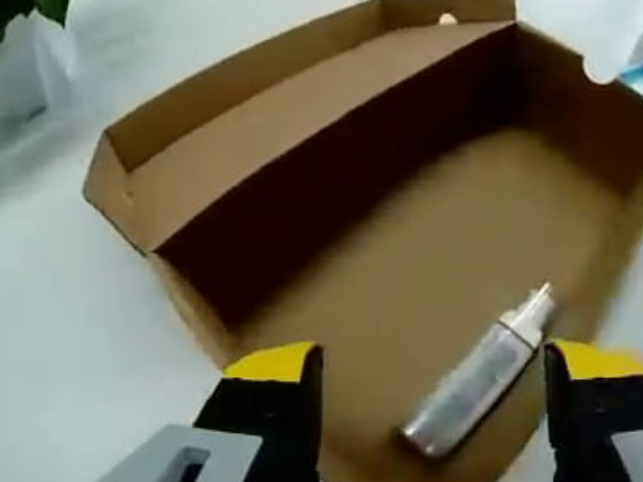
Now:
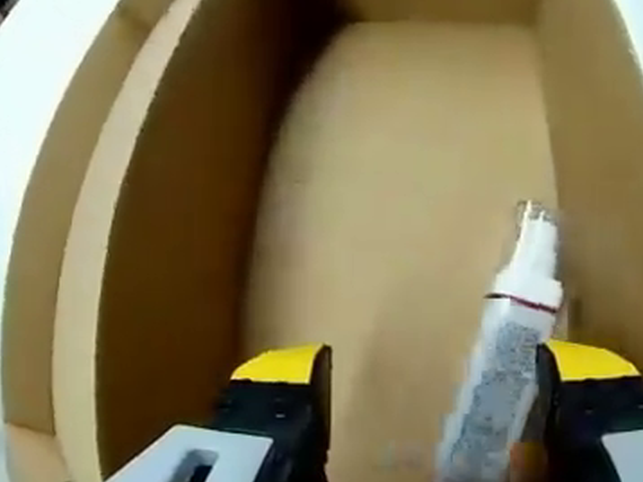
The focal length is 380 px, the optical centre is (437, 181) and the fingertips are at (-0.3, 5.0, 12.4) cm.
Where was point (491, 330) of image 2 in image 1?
[490, 343]
